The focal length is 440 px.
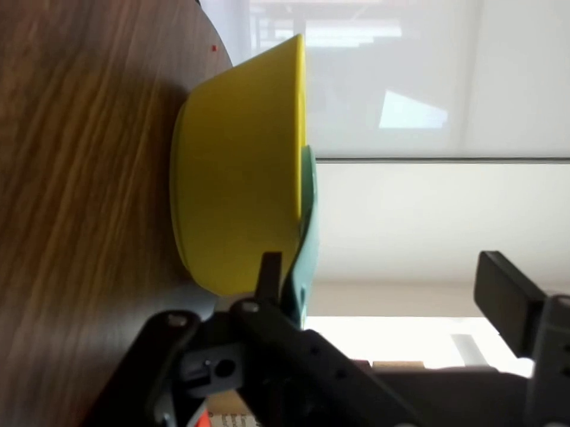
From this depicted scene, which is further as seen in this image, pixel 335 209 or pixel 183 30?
pixel 335 209

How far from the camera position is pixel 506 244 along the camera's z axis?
1.938 metres

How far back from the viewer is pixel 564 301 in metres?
0.119

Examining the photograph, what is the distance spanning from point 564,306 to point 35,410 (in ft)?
0.472

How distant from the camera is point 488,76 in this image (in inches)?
66.11

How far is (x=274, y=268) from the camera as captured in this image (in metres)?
0.143

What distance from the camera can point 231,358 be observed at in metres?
0.115

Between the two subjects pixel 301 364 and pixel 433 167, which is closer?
pixel 301 364

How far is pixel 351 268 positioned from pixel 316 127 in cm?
68.2

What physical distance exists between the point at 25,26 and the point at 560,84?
1986 millimetres

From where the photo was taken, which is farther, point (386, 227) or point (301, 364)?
point (386, 227)

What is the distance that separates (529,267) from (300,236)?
2.130 meters

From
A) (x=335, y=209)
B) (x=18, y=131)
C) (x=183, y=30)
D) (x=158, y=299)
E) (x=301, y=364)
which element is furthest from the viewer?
(x=335, y=209)

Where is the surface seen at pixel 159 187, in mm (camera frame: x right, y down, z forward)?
(-59, -12, 208)

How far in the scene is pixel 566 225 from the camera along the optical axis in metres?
1.885

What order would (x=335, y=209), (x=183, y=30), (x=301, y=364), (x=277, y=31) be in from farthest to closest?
1. (x=335, y=209)
2. (x=277, y=31)
3. (x=183, y=30)
4. (x=301, y=364)

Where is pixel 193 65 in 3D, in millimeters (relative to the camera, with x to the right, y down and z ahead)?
(-55, -89, 265)

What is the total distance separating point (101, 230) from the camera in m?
0.152

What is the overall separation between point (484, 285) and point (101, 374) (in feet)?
0.456

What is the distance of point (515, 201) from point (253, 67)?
1.927 meters

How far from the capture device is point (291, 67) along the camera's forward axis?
20.1 cm

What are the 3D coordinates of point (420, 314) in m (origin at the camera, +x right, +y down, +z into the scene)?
(0.615, 0.459, 1.946)

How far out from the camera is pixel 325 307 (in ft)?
6.580
